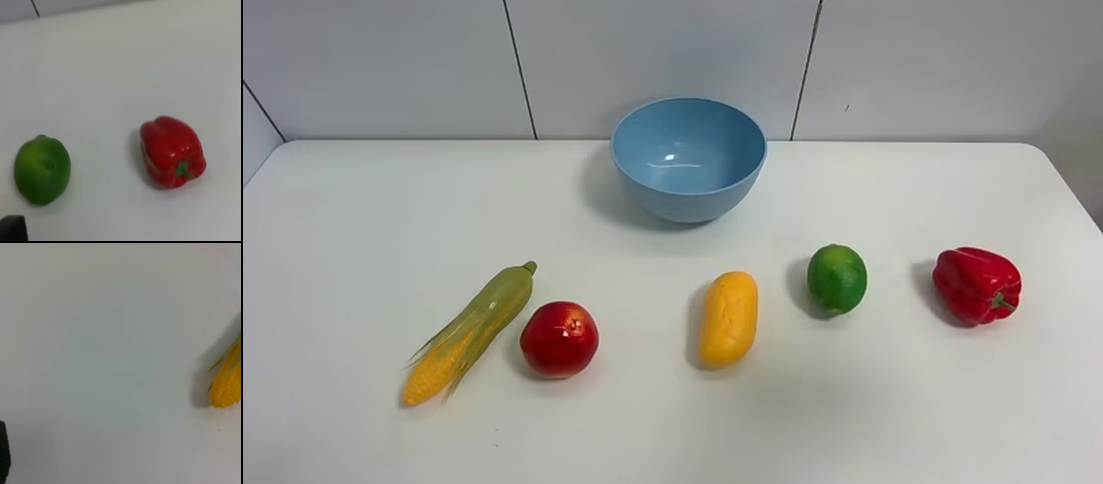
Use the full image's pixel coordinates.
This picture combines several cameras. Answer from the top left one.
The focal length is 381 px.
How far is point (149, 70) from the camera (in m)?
0.556
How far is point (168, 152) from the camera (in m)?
0.432
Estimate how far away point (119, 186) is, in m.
0.478
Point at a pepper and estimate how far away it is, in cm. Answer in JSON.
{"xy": [172, 152], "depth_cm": 43.3}
